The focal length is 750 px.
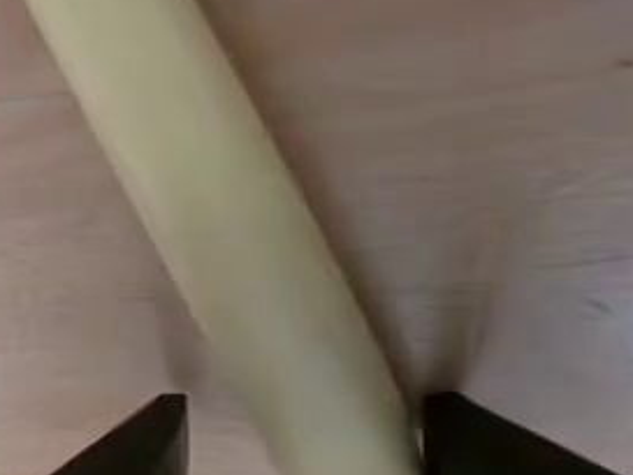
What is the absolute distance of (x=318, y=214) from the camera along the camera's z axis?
94 mm

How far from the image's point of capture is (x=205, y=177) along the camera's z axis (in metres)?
0.09

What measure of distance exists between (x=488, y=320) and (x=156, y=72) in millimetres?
54

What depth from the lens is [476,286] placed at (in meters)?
0.10

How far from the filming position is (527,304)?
0.10m

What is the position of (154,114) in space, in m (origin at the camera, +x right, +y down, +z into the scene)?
(-0.019, -0.014, 0.085)

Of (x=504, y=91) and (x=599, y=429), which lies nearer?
(x=504, y=91)

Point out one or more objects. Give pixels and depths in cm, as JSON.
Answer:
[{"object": "loose knife", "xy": [219, 246], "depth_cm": 8.9}]

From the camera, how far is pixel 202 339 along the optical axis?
104 millimetres

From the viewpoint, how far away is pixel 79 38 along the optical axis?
8.3 cm

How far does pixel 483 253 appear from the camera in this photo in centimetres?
9.9

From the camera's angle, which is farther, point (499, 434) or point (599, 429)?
point (599, 429)

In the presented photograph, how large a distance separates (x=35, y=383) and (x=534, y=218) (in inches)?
2.99

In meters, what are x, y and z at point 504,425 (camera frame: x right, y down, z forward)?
(0.022, 0.023, 0.092)

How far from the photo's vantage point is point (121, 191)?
3.74 inches

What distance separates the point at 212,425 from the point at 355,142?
1.89 inches
